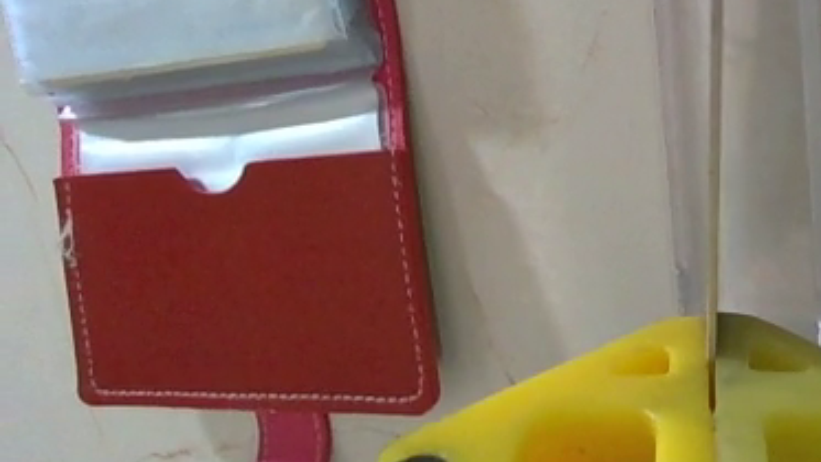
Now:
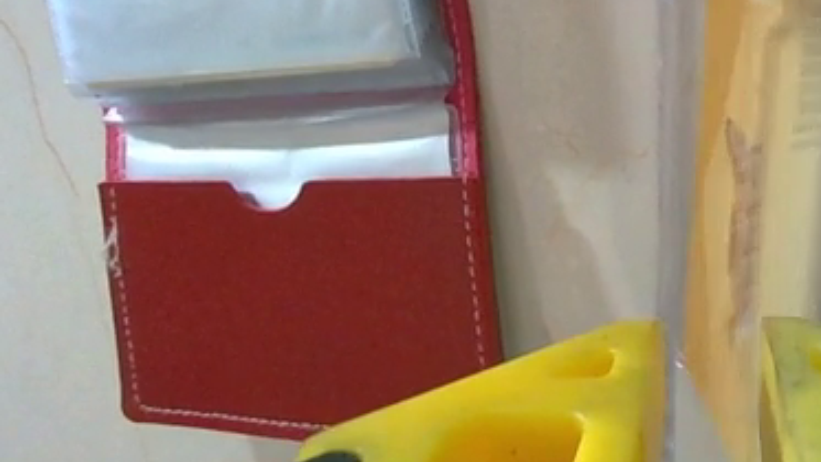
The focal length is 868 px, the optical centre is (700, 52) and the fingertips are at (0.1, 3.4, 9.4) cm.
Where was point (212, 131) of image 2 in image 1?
[160, 122]
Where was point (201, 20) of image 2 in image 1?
[146, 16]
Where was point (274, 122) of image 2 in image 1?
[217, 109]
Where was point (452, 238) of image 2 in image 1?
[383, 208]
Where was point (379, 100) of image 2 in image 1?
[313, 82]
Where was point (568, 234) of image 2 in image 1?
[491, 199]
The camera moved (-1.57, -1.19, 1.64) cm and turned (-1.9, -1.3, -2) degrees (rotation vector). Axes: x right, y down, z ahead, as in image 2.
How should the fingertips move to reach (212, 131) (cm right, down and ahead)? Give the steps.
Match in image 1: (160, 122)
Lens distortion: small
With the camera's turn undone = (160, 122) rotated by (1.9, 1.3, 2) degrees = (186, 74)
Disparity in y = 74 − 131 = -57 px
Pixels from centre = 74 − 52 = 22 px
Depth = (focal length × move down − pixels from centre × move ahead) ÷ disparity = (868 × (-1.19) − 22 × 1.64) ÷ (-57) = (-1032.92 − 36.08) ÷ (-57) = -1069 ÷ (-57) = 18.8 cm
Right of the camera = (x − centre x) × depth ÷ focal length = (212 − 700) × 18.8 ÷ 868 = -10.6 cm
Down from the camera = (y − centre y) × depth ÷ focal length = (131 − 52) × 18.8 ÷ 868 = 1.7 cm
Offset = (right, down, depth) − fingertips = (-10.6, 1.7, 18.8) − (0.1, 3.4, 9.4) = (-10.7, -1.7, 9.4) cm
Is that point where the fingertips would close? no
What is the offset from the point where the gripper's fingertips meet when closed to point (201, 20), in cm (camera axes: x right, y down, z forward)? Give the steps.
Match in image 1: (146, 16)
Lens distortion: small
With the camera's turn undone = (146, 16) rotated by (1.9, 1.3, 2) degrees = (174, -31)
Disparity in y = -31 − 20 = -51 px
Pixels from centre = -31 − 52 = -83 px
Depth = (focal length × move down − pixels from centre × move ahead) ÷ disparity = (868 × (-1.19) − (-83) × 1.64) ÷ (-51) = (-1032.92 − (-136.12)) ÷ (-51) = -896.8 ÷ (-51) = 17.6 cm
Right of the camera ≈ -10.3 cm
Down from the camera ≈ -0.7 cm
Offset = (right, down, depth) − fingertips = (-10.3, -0.7, 17.6) − (0.1, 3.4, 9.4) = (-10.4, -4.1, 8.2) cm
Is that point where the fingertips would close? no
